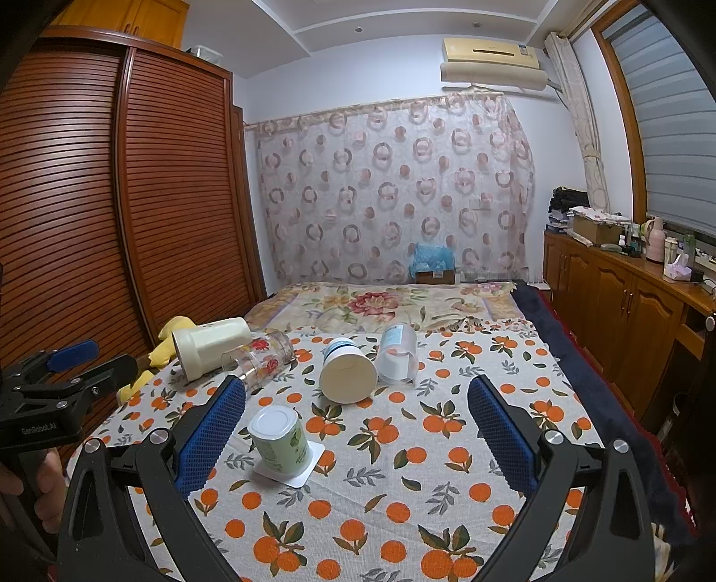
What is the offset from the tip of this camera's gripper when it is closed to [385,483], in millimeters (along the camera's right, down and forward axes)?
(26, 132, 87)

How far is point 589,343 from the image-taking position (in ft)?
3.98

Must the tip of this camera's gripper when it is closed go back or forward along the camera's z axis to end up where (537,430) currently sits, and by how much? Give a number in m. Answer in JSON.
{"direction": "back", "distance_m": 0.063}

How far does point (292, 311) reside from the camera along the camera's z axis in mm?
1302

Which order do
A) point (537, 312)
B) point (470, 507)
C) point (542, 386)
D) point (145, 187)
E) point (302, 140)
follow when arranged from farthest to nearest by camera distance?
point (302, 140)
point (537, 312)
point (145, 187)
point (542, 386)
point (470, 507)

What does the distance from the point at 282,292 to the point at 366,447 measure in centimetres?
138.5

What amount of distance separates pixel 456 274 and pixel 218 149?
1.88m

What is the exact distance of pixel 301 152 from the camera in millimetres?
2062

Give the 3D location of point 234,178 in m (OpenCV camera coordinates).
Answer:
(-0.661, -0.668, 1.284)

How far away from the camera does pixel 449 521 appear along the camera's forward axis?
16.6 centimetres

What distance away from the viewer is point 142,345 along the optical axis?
0.79 m

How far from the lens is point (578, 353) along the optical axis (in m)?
0.72

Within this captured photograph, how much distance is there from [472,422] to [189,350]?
1.341 ft

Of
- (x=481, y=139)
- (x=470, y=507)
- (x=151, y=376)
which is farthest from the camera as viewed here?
(x=481, y=139)

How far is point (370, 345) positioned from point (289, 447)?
26.4 centimetres

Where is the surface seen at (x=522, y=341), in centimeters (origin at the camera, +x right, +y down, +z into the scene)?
(27.8, 6.7, 40.2)

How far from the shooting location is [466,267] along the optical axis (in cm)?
209.2

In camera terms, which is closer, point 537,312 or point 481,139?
point 537,312

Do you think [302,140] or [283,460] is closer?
[283,460]

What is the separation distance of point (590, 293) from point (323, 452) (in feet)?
5.72

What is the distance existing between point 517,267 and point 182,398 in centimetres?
229.8

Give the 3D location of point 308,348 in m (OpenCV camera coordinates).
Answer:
(-0.084, 0.082, 0.479)

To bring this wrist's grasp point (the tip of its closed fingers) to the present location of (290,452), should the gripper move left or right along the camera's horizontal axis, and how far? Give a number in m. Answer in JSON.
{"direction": "left", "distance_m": 0.062}

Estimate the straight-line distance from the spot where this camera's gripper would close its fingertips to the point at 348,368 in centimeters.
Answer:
19.7

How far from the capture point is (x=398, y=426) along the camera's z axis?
0.940 feet

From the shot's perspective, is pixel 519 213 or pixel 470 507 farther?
pixel 519 213

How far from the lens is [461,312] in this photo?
3.834ft
